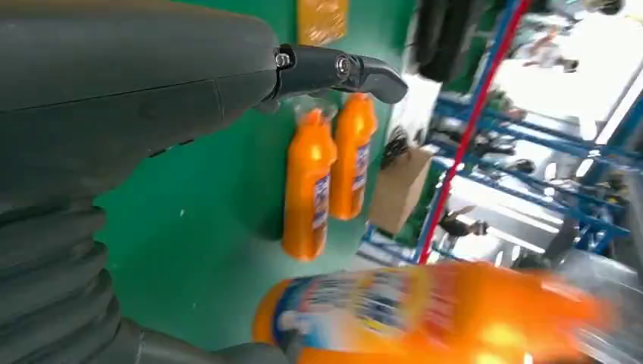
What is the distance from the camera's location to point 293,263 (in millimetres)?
668
